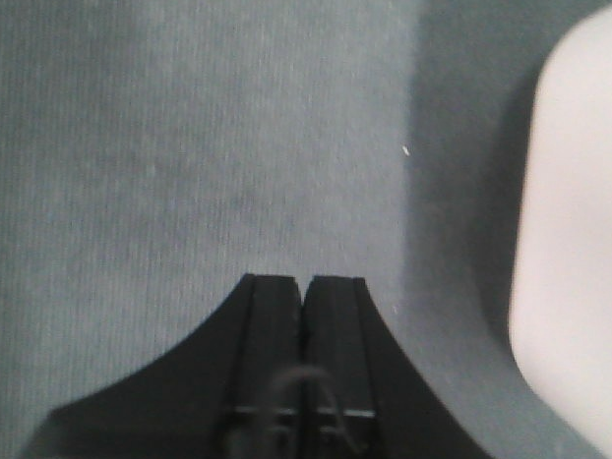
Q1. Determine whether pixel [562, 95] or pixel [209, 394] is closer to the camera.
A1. pixel [209, 394]

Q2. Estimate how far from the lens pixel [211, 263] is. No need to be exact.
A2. 21cm

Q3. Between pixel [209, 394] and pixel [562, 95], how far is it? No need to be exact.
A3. 20cm

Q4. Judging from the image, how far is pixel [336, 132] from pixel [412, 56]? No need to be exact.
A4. 5cm

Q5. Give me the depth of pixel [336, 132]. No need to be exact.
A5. 22cm

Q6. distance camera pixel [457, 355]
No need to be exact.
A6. 24cm

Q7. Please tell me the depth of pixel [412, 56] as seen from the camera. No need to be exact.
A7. 22cm

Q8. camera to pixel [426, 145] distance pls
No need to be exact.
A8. 23cm

